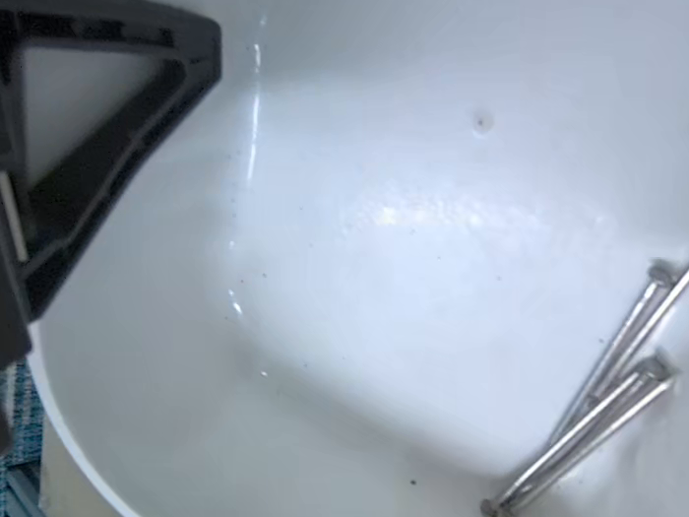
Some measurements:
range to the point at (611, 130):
0.167 metres
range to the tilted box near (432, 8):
0.184 metres
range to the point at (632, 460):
0.179 metres
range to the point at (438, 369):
0.211 metres
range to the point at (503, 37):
0.176 metres
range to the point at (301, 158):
0.213 metres
